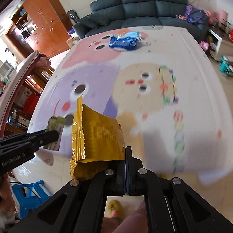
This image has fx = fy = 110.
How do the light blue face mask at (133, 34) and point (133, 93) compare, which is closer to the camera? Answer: point (133, 93)
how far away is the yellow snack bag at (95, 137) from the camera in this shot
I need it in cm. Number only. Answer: 8.8
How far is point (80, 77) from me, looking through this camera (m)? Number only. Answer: 0.284
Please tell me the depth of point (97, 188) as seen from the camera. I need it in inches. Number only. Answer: 2.3
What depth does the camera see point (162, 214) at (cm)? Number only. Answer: 3.5
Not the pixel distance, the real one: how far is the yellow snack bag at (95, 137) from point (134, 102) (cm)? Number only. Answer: 13.0
